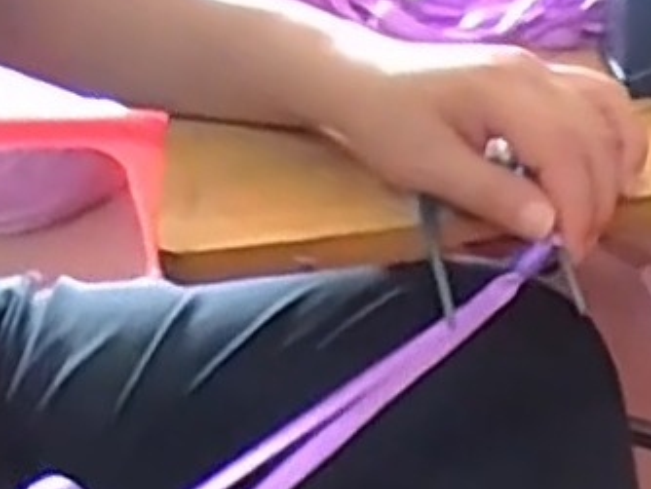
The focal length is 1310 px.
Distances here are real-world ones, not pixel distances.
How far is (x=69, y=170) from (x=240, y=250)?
1683mm

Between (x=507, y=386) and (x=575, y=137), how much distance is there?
0.535 feet

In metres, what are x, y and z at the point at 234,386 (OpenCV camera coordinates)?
(-0.044, 0.070, 0.655)

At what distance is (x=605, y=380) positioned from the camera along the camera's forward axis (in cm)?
65.7

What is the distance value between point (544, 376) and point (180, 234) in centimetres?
20.4

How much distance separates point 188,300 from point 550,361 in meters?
0.19

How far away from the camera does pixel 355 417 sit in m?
0.56

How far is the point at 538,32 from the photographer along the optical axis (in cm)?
67.3

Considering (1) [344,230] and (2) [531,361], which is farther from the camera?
(2) [531,361]

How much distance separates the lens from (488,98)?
1.744 feet

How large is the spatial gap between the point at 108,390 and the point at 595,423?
24.2 cm

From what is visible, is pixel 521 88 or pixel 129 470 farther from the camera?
pixel 129 470

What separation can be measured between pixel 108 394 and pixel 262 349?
0.08 meters

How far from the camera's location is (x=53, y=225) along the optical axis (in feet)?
7.25

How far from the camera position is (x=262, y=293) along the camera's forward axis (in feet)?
2.25

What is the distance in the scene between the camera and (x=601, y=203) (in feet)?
1.72

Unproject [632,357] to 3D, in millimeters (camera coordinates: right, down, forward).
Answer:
(320, 119, 1349)

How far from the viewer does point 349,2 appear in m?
0.73

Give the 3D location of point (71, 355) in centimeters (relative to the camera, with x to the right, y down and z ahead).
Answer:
(-12.4, 5.4, 66.0)

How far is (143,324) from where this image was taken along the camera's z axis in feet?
2.19

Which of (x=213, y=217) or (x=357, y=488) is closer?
(x=213, y=217)
